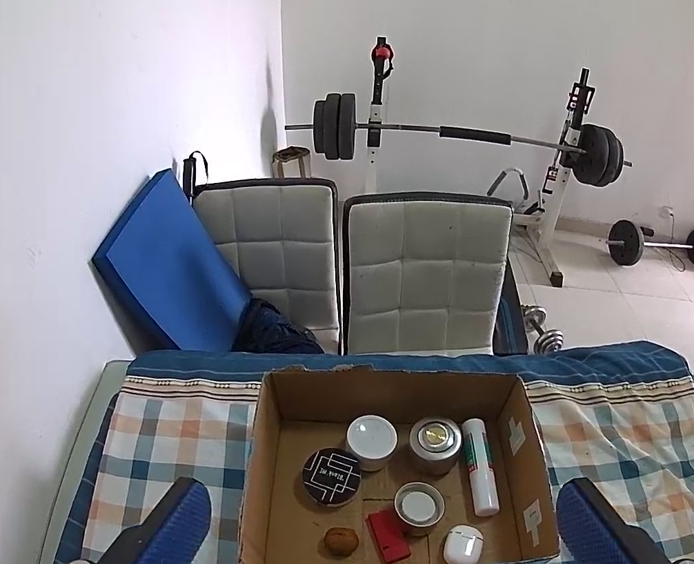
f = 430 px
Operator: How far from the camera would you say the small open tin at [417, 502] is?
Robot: 45.0 cm
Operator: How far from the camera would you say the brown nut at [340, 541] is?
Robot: 41.2 cm
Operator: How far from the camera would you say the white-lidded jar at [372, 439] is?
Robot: 50.9 cm
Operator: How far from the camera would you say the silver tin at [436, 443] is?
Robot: 48.4 cm
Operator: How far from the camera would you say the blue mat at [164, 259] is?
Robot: 81.9 cm
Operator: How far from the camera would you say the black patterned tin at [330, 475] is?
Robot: 47.6 cm
